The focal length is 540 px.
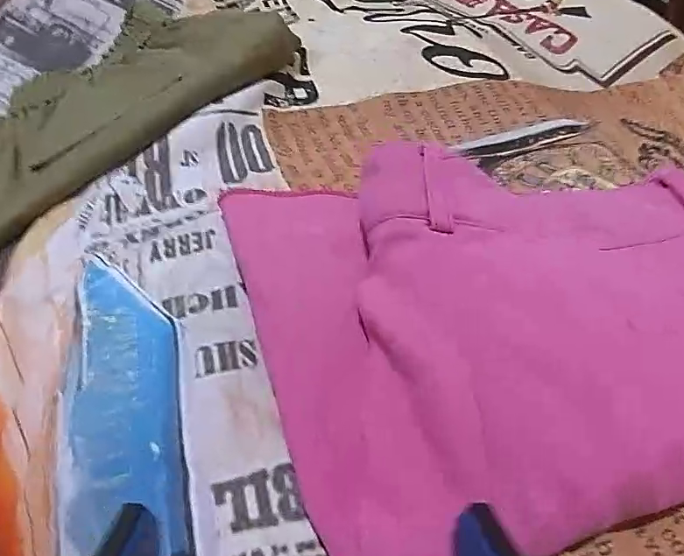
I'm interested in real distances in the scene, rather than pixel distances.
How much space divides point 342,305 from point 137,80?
27.4 cm

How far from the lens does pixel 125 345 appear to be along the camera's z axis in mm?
199

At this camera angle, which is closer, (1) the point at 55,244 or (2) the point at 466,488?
(2) the point at 466,488

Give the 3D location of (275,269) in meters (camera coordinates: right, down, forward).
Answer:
(-0.024, -0.003, 0.199)

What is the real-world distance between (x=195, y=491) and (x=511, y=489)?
0.300 ft

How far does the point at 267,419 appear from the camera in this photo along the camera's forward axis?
0.546 feet

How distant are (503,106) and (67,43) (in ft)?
1.45

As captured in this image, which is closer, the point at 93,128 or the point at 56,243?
the point at 56,243

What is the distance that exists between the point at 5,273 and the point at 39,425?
14.7 centimetres

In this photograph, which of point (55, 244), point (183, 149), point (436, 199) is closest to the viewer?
point (436, 199)

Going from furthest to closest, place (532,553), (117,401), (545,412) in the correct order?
(117,401)
(545,412)
(532,553)

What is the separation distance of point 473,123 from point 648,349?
0.702 feet

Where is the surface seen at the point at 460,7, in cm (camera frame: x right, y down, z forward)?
(11.6, -26.8, 47.1)

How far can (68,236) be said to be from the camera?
0.846 feet

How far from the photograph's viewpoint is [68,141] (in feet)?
1.07

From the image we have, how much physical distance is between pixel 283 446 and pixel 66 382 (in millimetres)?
98

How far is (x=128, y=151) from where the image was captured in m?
0.31

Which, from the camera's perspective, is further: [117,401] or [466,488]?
[117,401]

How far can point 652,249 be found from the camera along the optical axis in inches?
8.54

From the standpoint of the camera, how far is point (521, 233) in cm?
20.7

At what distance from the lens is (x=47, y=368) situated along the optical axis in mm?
203

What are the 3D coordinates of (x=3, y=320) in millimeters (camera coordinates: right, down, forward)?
(-163, 14, 223)

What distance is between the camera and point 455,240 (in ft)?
0.63
